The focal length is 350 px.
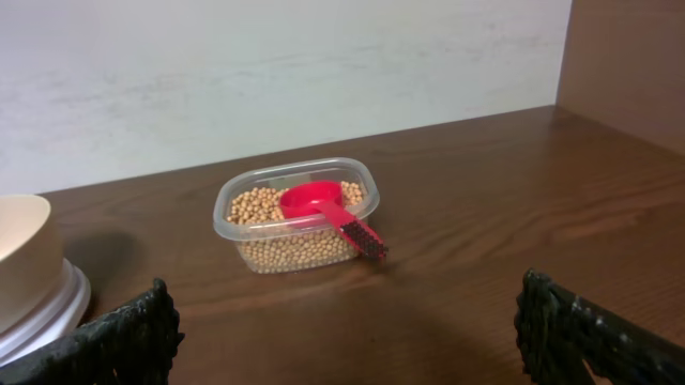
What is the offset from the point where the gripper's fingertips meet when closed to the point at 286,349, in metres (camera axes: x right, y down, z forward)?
(-0.042, 0.093, 0.184)

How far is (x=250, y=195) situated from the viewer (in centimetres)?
38.3

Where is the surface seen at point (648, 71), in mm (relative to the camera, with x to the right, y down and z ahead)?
(443, -171, 494)

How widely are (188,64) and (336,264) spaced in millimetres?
384

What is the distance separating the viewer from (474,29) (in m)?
0.582

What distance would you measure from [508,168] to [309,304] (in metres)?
0.343

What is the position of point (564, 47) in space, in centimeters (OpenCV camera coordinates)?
(41.0, -26.0, 62.6)

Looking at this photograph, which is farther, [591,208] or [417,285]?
[591,208]

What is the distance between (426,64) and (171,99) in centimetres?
42.1

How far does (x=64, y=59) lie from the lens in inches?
19.10

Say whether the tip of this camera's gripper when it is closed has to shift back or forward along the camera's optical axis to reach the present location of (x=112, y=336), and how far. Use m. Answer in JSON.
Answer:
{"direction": "back", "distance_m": 0.020}

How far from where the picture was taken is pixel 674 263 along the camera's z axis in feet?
1.018

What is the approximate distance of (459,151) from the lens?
1.800ft

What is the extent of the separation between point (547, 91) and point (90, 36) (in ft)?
2.532

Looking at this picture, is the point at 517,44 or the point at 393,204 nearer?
the point at 393,204

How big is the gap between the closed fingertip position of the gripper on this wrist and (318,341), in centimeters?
20.7

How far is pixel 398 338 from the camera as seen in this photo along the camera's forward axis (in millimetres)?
276

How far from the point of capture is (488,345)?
0.262 m

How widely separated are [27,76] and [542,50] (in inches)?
32.48

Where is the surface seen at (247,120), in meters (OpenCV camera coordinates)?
(-0.153, -0.117, 0.580)

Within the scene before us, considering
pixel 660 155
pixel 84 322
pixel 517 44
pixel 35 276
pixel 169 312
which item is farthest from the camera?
pixel 517 44

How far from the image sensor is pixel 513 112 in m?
0.663

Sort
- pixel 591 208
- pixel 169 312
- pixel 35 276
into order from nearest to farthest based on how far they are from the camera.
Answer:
pixel 169 312 → pixel 35 276 → pixel 591 208

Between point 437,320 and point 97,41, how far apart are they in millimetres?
562

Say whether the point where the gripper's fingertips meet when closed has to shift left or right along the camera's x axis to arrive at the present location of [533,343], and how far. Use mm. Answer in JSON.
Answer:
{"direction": "right", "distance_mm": 46}

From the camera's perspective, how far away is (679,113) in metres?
0.465
